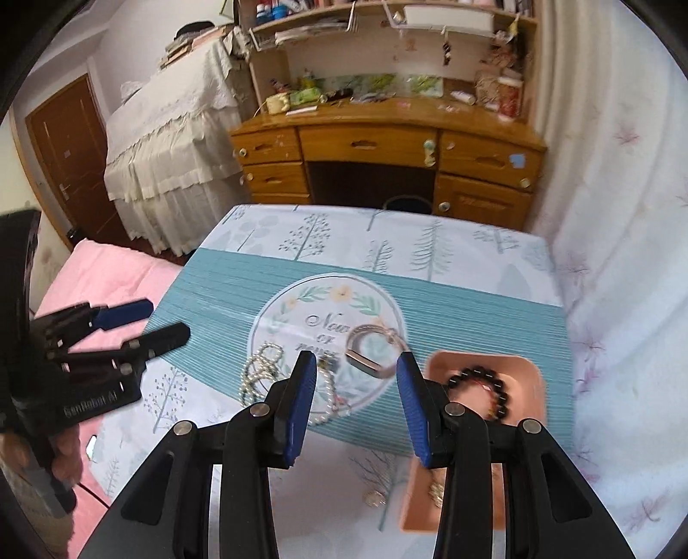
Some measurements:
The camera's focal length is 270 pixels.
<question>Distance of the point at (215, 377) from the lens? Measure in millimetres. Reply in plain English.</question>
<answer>Close to 303 millimetres.</answer>
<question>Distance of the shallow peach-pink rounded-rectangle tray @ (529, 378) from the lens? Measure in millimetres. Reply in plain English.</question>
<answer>Close to 230 millimetres.</answer>
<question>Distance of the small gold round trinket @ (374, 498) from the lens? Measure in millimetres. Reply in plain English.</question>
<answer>Close to 205 millimetres.</answer>
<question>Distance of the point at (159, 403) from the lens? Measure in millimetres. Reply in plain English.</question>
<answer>Close to 280 millimetres.</answer>
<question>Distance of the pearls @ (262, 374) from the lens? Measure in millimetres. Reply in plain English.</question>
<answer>Close to 302 millimetres.</answer>
